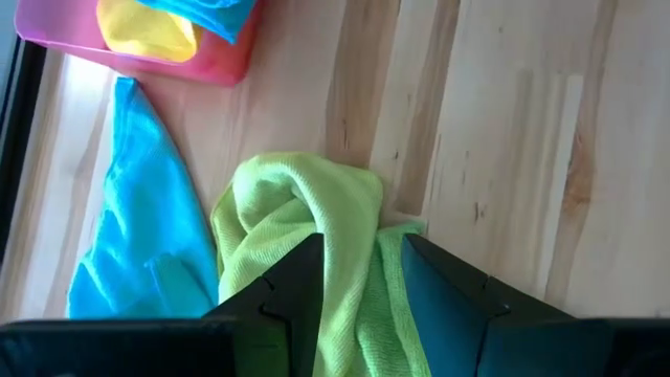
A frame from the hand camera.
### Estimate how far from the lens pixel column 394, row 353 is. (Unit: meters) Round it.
0.23 meters

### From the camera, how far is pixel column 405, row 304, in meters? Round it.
0.22 meters

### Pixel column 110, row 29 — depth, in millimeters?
262 millimeters

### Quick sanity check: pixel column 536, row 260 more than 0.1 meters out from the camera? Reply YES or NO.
YES

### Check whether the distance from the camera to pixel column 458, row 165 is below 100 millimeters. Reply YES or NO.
NO

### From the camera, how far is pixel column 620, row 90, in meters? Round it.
0.21 meters

